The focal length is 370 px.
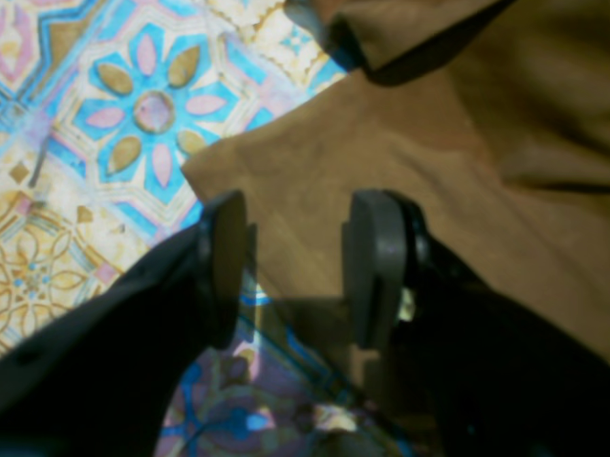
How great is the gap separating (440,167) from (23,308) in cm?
17.9

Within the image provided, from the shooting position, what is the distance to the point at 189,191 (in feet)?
0.508

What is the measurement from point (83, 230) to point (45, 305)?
0.035 metres

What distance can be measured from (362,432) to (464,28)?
162 millimetres

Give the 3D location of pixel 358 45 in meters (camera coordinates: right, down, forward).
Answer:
(0.022, -0.077, 0.156)

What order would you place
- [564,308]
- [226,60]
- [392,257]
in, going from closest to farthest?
[392,257] → [564,308] → [226,60]

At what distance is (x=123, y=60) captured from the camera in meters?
0.159

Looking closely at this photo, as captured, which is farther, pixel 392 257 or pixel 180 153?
pixel 180 153

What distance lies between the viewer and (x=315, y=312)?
146 mm

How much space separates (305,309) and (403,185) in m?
0.062

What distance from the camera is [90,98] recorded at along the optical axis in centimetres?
15.8

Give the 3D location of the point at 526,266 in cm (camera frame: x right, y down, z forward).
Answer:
(8.3, 1.4, 13.6)

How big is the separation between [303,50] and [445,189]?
0.082 metres

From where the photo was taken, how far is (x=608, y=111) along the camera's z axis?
5.18 inches

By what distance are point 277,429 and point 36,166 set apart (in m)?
0.149

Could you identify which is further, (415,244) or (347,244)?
(347,244)

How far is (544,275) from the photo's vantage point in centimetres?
13.5

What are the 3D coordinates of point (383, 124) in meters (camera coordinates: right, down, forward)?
(0.031, -0.041, 0.146)

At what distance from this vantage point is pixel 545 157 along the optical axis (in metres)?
0.136

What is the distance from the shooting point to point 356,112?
0.147 m

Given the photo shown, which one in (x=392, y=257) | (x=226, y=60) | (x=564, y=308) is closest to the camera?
(x=392, y=257)

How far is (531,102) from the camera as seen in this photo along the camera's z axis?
140 mm
